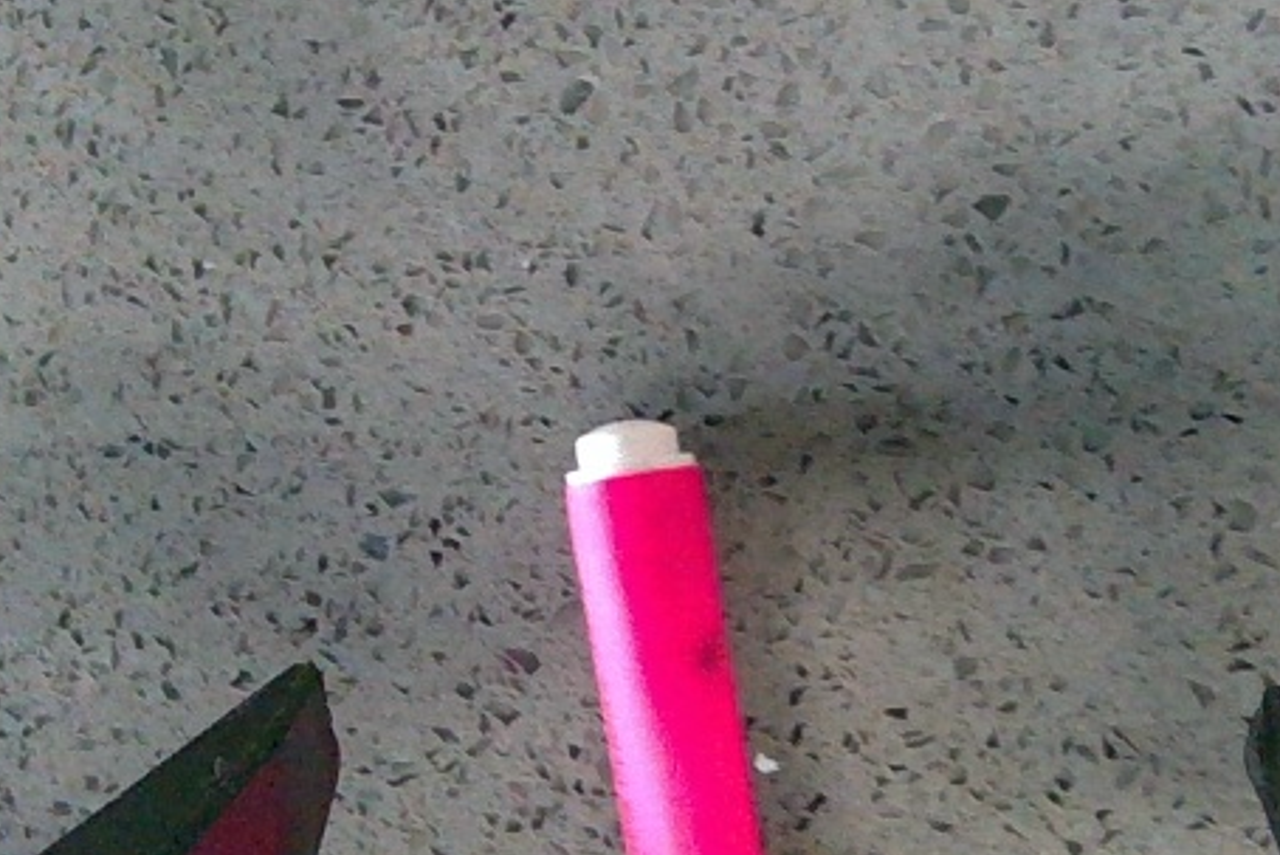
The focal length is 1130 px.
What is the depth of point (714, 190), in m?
0.132
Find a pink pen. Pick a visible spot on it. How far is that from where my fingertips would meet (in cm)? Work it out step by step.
Where the fingertips would meet: pixel (768, 703), depth: about 10.0 cm
Pink pen: pixel (638, 514), depth: about 12.3 cm
Forward = object depth - fingertip depth = 12.3 - 10.0 = 2.3 cm
Right of the fingertips: about -1.2 cm
Down from the fingertips: about -1.6 cm
Distance = sqrt(forward^2 + right^2 + down^2) = sqrt(2.3^2 + (-1.2)^2 + (-1.6)^2) = 3.0 cm
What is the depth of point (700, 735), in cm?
12.2
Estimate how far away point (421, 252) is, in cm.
14.0
